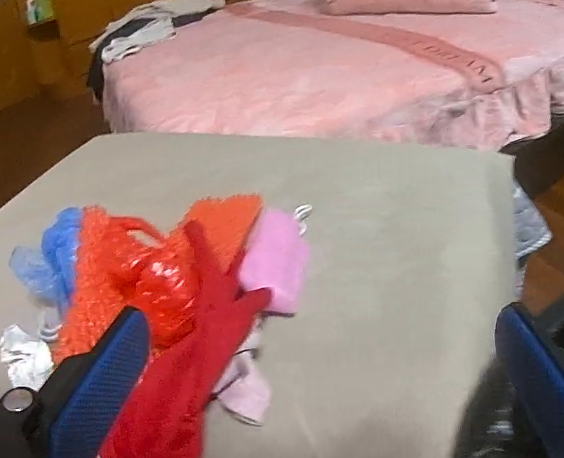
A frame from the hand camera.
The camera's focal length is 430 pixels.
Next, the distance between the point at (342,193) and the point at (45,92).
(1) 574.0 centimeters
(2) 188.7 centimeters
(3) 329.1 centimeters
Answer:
(3) 329.1 centimeters
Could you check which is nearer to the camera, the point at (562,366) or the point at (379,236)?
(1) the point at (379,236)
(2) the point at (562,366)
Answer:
(2) the point at (562,366)
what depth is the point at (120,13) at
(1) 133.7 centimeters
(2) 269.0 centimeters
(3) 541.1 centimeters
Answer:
(2) 269.0 centimeters
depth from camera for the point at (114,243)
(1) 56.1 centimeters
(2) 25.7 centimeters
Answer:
(2) 25.7 centimeters
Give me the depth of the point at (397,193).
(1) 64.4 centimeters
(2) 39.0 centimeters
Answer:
(2) 39.0 centimeters
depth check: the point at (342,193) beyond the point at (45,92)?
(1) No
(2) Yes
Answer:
(1) No
